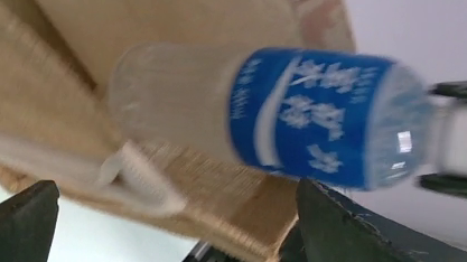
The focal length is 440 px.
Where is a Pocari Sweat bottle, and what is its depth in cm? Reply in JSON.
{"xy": [332, 118], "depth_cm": 18.3}
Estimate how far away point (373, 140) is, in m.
0.175
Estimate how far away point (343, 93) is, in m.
0.183
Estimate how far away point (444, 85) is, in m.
0.172
